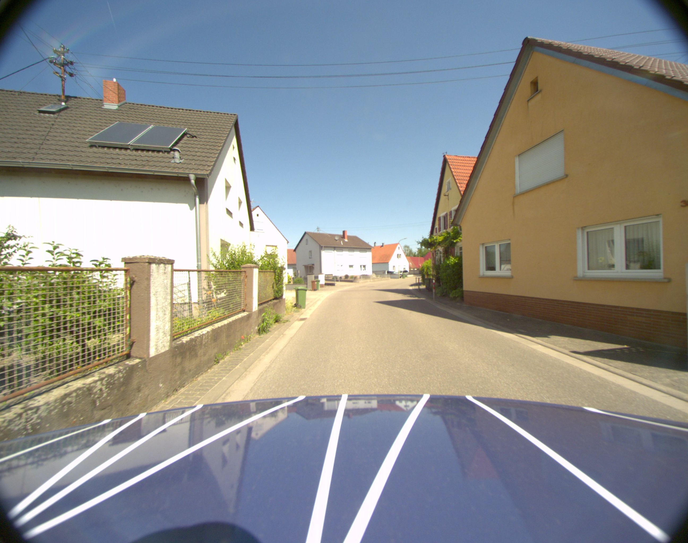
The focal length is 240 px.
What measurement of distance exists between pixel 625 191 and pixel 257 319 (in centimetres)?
859

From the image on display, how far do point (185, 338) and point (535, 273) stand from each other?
344 inches

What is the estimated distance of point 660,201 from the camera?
456cm

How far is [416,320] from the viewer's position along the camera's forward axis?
838 centimetres

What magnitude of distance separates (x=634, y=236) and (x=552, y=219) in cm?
160

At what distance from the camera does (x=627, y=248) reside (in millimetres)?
5218

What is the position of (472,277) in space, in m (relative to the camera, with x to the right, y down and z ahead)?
(5.17, 0.13, 9.81)

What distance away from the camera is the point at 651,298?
470cm

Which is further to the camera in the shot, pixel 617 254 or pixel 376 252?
pixel 376 252

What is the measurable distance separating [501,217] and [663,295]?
4.44 m

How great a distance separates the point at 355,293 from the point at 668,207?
50.7 feet

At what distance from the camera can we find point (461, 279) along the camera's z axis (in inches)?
479

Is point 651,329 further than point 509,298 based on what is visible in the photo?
No

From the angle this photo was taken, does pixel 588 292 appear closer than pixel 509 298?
Yes

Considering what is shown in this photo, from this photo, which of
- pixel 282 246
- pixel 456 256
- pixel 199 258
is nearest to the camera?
pixel 199 258

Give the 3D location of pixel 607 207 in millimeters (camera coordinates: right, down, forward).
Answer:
(5814, -1485, 5350)

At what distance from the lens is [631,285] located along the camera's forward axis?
5.09m

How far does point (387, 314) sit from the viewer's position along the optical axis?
963 cm

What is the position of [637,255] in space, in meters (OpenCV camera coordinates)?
(6.30, -0.39, 5.21)

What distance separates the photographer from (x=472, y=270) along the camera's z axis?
981 cm

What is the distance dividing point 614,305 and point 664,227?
1.74 m

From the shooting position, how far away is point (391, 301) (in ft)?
44.3

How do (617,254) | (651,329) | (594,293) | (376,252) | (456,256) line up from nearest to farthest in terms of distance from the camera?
1. (651,329)
2. (617,254)
3. (594,293)
4. (456,256)
5. (376,252)
